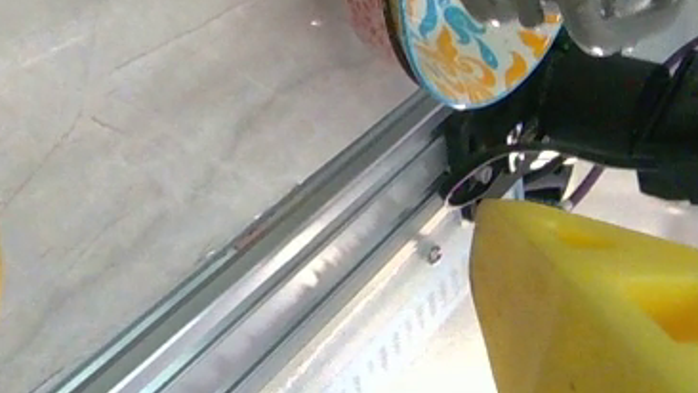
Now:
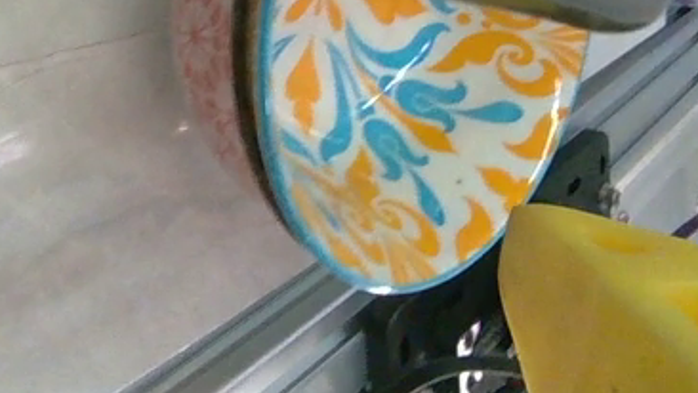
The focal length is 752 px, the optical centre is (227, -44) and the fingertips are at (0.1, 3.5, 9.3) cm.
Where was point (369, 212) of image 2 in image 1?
[453, 65]
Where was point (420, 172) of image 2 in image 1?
[481, 38]
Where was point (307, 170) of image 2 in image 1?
[415, 44]
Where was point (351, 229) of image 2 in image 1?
[444, 75]
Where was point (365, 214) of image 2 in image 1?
[450, 66]
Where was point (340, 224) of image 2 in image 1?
[438, 72]
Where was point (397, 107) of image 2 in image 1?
out of view
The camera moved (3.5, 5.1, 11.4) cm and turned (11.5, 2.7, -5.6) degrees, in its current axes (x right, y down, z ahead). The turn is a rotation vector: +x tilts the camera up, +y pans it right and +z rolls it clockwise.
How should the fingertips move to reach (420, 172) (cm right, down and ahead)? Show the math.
Match in image 1: (481, 38)
Lens distortion: small
Without the rotation = (481, 38) rotated by (-11.5, -2.7, 5.6) degrees = (436, 218)
Parallax in y = 218 - 172 = 46 px
Pixels from centre = 218 - (-44) = 262 px
Depth = (focal length · move down - pixels from centre · move ahead) / parallax = (752 · 5.1 - 262 · 11.4) / 46 = (3835.2 - 2986.8) / 46 = 848.4 / 46 = 18.4 cm
Right of the camera = (x - centre x) · depth / focal length = (420 - 227) · 18.4 / 752 = 4.7 cm
Down from the camera = (y - centre y) · depth / focal length = (172 - (-44)) · 18.4 / 752 = 5.3 cm
Offset = (right, down, depth) - fingertips = (4.7, 5.3, 18.4) - (0.1, 3.5, 9.3) = (4.6, 1.8, 9.1) cm
If I closed now, would that point be between the fingertips? no
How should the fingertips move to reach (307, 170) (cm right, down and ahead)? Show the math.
Match in image 1: (415, 44)
Lens distortion: small
Without the rotation = (415, 44) rotated by (-11.5, -2.7, 5.6) degrees = (368, 218)
Parallax in x = 368 - 307 = 61 px
Pixels from centre = 368 - 227 = 141 px
Depth = (focal length · move right - pixels from centre · move ahead) / parallax = (752 · 3.5 - 141 · 11.4) / 61 = (2632 - 1607.4) / 61 = 1024.6 / 61 = 16.8 cm
Right of the camera = (x - centre x) · depth / focal length = (307 - 227) · 16.8 / 752 = 1.8 cm
Down from the camera = (y - centre y) · depth / focal length = (170 - (-44)) · 16.8 / 752 = 4.8 cm
Offset = (right, down, depth) - fingertips = (1.8, 4.8, 16.8) - (0.1, 3.5, 9.3) = (1.7, 1.3, 7.5) cm
If I closed now, would that point be between the fingertips? no
